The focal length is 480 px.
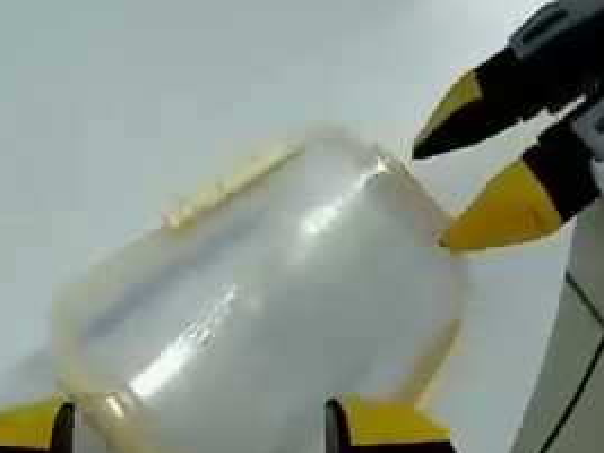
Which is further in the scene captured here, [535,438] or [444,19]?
[535,438]

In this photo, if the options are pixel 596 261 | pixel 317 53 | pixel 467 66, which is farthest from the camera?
pixel 596 261

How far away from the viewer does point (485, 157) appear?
416mm

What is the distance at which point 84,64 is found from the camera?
26.4cm

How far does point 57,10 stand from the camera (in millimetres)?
275

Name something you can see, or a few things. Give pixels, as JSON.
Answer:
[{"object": "yellow latches", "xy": [229, 182]}]

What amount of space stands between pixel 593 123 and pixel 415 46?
1.136 feet

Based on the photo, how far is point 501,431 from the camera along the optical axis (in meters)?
0.275

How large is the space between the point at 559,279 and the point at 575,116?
0.272 metres

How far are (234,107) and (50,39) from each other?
13.0 centimetres

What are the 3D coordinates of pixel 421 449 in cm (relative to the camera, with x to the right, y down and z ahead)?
(2.6, 4.6, 9.0)

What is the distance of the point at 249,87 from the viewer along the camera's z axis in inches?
12.56

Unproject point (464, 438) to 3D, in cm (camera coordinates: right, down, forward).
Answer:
(10.2, 12.8, 26.0)

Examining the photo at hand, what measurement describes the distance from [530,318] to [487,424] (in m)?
0.103

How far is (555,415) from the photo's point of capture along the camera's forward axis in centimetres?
145.8

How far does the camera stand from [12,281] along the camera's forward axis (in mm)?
187

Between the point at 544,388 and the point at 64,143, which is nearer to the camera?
the point at 64,143

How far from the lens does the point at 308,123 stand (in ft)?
1.073
